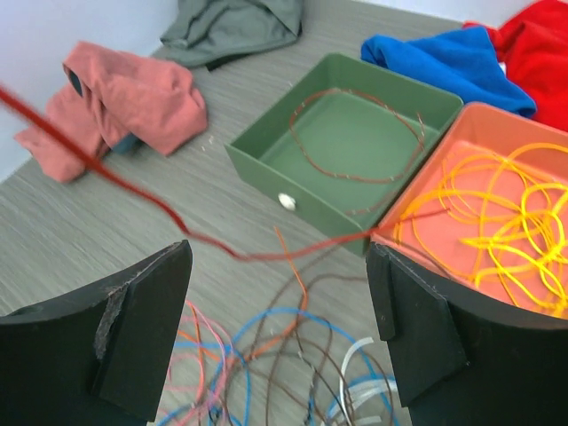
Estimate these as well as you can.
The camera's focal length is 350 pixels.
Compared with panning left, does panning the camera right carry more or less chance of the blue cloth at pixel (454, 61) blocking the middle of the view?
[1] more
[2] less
1

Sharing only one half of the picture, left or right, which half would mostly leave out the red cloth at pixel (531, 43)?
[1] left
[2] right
1

